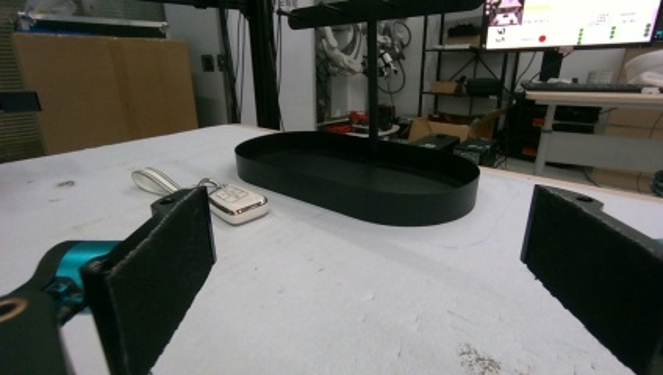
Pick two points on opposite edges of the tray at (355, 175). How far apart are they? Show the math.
True size ≈ 25.4 cm
Edge pixels: (236, 159), (476, 196)
Size in pixels = √((476 - 236)² + (196 - 159)²) = 243 px
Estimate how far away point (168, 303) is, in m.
0.072
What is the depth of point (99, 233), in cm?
28.3
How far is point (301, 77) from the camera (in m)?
2.777
